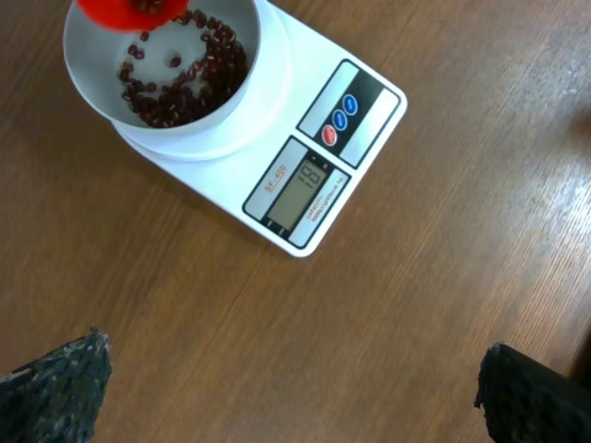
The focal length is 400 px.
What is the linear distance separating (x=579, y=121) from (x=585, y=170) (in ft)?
0.135

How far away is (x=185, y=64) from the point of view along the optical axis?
0.284 meters

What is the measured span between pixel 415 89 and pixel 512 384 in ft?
0.931

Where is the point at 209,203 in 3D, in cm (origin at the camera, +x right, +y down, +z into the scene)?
(-6.7, -1.4, 31.6)

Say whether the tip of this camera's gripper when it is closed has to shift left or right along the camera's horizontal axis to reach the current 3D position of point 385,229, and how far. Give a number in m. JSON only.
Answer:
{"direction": "right", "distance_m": 0.071}

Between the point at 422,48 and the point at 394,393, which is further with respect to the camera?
the point at 422,48

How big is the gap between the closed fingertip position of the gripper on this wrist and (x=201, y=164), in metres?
0.224

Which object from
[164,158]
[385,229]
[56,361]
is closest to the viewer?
[56,361]

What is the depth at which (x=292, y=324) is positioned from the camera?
30.6cm

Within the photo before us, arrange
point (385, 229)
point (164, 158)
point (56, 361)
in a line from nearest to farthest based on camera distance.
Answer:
point (56, 361), point (164, 158), point (385, 229)

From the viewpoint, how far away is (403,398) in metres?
0.299

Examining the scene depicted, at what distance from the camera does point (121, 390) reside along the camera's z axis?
301mm

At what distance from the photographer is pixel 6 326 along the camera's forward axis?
12.11 inches

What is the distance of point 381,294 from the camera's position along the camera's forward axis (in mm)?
307

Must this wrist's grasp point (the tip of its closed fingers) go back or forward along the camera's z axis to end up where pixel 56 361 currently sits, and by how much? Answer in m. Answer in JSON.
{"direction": "back", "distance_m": 0.018}

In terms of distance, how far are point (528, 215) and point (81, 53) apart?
1.117ft

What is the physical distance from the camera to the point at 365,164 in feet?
0.995

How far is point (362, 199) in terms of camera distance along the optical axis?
0.315m

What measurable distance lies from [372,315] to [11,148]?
0.318 metres

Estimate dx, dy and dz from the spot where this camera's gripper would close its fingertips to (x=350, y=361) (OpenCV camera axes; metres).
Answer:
(0.041, 0.072, 0.207)

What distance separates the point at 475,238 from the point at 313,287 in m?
0.134

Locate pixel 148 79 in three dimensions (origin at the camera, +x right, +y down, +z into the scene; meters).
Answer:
(-0.104, -0.101, 0.283)

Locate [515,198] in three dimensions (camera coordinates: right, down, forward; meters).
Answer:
(0.175, -0.018, 0.315)

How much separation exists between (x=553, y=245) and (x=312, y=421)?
23.2 cm

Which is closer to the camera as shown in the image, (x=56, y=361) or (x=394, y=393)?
(x=56, y=361)

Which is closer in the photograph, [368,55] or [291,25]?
[291,25]

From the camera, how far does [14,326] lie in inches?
12.11
